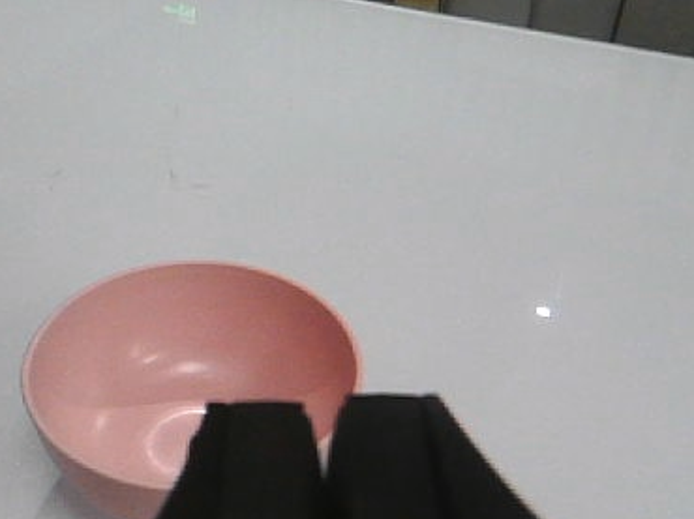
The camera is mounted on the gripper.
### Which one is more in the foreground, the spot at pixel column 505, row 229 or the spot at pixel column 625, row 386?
spot at pixel column 625, row 386

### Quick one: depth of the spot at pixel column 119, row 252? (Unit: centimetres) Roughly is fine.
53

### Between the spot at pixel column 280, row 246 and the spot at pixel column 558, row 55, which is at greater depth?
spot at pixel column 558, row 55

